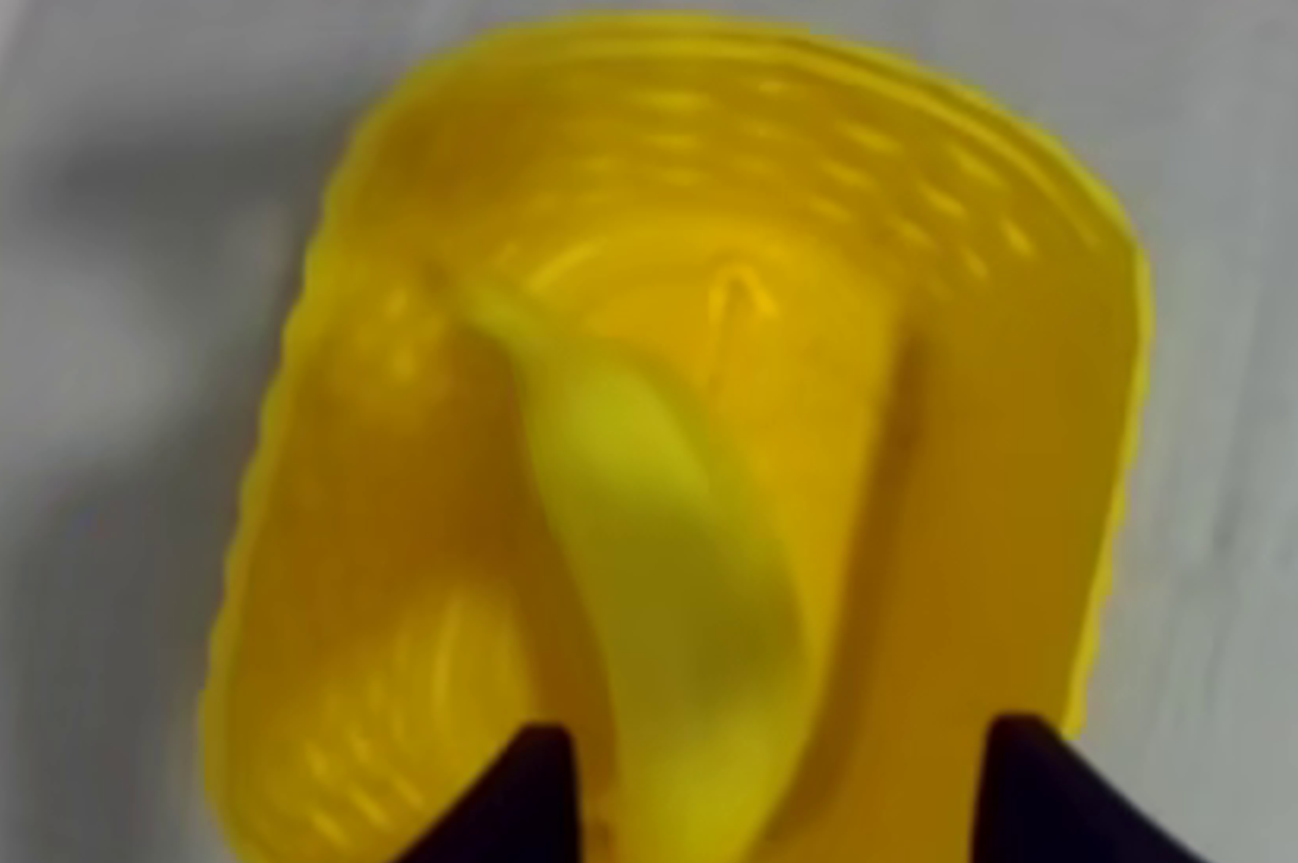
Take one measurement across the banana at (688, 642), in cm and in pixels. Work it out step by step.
Real size ≈ 16.3 cm
Endpoints: (604, 344), (748, 853)
Apparent size = sqrt((748 - 604)^2 + (853 - 344)^2) = 529 px
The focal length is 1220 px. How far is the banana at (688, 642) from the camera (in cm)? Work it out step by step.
Depth = focal length * real size / apparent size = 1220 * 16.3 / 529 = 37.6 cm
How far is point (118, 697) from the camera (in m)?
0.37
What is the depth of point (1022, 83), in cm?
38.8
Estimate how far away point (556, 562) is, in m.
0.37
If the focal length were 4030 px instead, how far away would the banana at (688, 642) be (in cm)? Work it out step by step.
Depth = focal length * real size / apparent size = 4030 * 16.3 / 529 = 124.2 cm
